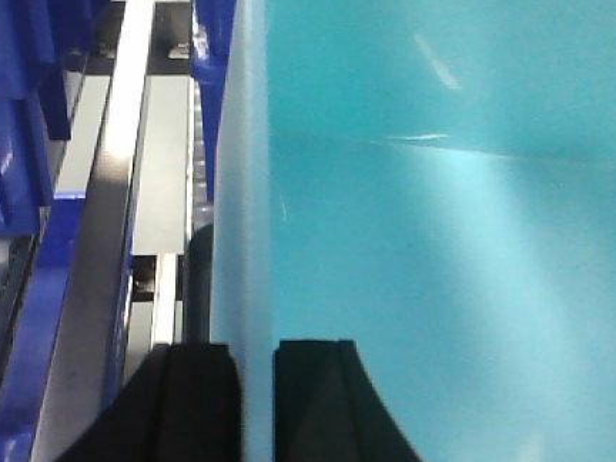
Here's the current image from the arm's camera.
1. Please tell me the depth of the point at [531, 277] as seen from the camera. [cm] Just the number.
23.5
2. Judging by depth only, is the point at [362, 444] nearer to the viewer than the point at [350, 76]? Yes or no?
yes
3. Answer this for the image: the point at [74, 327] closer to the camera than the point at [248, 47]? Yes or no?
no
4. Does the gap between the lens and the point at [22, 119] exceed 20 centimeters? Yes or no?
yes
